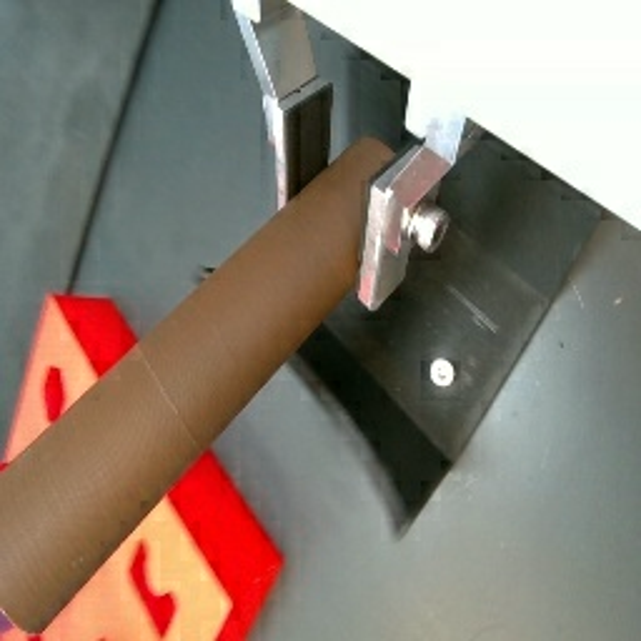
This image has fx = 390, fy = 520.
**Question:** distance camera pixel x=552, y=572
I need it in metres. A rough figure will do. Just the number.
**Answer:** 0.17

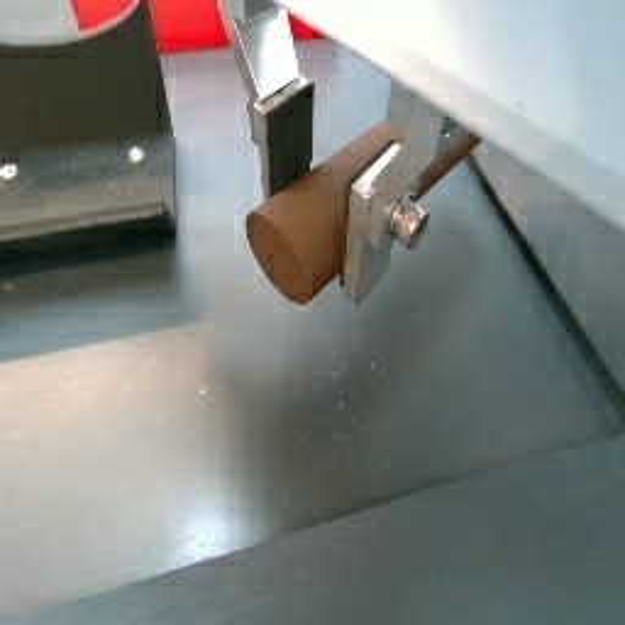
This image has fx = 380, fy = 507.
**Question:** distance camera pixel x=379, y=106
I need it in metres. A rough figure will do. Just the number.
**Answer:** 0.31

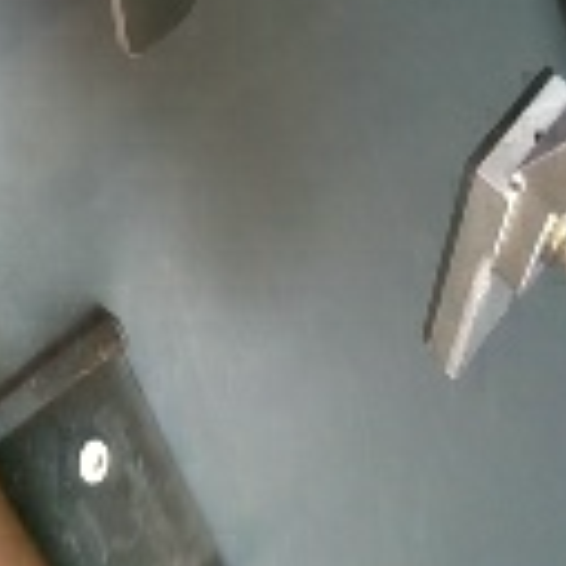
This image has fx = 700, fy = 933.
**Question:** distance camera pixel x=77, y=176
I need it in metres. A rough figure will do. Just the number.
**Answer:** 0.23

